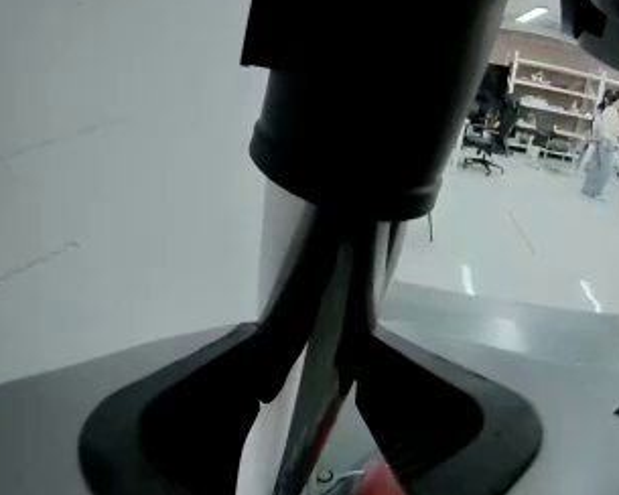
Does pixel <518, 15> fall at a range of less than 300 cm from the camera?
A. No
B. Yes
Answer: A
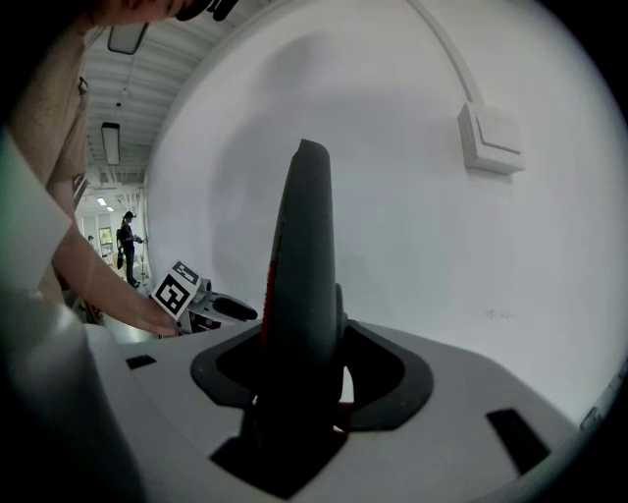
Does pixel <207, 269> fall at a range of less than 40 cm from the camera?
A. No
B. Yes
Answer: A
